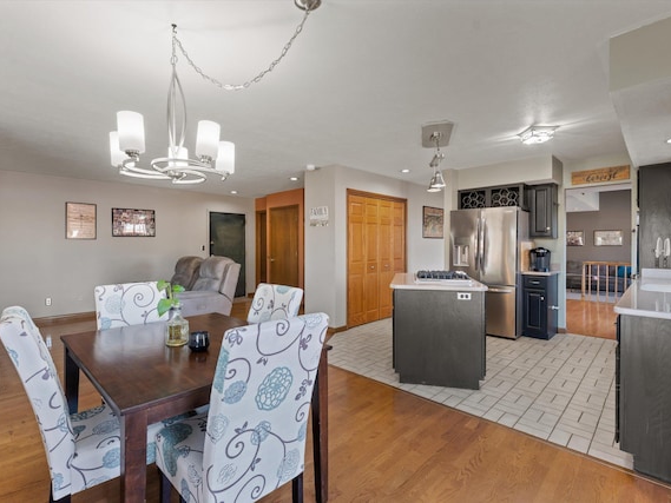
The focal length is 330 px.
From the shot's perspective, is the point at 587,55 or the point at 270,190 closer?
the point at 587,55

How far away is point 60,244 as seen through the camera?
5.45 metres

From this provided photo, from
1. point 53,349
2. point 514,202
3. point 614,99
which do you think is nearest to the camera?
point 614,99

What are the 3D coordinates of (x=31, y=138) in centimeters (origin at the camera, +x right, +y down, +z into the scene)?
(-321, -120, 355)

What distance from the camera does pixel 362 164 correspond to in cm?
474

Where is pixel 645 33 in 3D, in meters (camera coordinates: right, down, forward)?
(1.64, -1.16, 1.76)

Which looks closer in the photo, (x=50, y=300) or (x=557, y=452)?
(x=557, y=452)

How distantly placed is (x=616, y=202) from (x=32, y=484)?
12.1 meters

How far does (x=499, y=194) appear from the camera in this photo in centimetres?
483

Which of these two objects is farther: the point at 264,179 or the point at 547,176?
the point at 264,179

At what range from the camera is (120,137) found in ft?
5.58

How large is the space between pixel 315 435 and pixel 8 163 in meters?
5.69

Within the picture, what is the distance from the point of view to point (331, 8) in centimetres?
161

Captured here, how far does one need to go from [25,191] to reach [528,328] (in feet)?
25.0

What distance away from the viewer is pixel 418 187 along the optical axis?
249 inches

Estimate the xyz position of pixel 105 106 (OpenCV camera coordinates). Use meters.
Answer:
(-1.87, -1.18, 2.73)

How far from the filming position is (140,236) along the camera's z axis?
630 cm

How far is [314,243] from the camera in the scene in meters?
5.03

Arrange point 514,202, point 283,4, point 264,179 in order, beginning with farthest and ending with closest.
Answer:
point 264,179
point 514,202
point 283,4

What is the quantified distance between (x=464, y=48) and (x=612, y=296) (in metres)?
8.45

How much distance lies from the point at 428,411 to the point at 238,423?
1869mm

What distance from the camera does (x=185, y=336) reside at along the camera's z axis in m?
1.76

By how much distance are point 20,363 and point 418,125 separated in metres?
3.19
